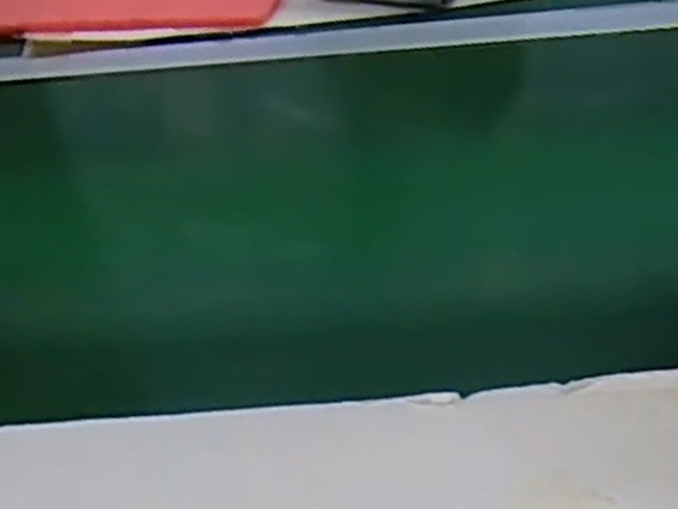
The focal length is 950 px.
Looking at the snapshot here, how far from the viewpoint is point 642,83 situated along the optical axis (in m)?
1.272

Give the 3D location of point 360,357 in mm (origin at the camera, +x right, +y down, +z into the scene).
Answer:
(38, 169, 1550)

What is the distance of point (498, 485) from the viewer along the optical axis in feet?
1.225

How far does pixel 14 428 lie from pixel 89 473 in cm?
4.5

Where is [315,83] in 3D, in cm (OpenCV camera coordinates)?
(-3.0, -24.0, 135.9)

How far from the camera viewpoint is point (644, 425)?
391 millimetres

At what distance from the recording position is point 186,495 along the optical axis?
397 millimetres

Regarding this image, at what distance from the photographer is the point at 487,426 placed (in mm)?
398

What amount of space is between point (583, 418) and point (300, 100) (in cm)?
102.8

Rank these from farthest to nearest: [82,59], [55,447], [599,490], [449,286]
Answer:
[449,286] → [82,59] → [55,447] → [599,490]

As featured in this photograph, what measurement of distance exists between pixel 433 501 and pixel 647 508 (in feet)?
0.275

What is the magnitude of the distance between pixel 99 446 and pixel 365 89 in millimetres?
1009

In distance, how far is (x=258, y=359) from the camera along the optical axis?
155.9 centimetres

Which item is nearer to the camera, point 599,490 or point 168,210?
point 599,490

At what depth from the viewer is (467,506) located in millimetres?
368

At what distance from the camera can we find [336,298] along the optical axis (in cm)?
152.1

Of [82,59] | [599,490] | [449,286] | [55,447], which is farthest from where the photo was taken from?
[449,286]

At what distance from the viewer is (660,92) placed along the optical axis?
127.0 centimetres

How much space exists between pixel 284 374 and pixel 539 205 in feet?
1.647

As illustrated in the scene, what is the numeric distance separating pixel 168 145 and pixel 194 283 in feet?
0.763

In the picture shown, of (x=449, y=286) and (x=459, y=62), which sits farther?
(x=449, y=286)

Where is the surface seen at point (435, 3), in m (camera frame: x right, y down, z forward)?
(0.079, -0.202, 0.770)

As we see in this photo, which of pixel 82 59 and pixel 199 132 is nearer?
pixel 82 59
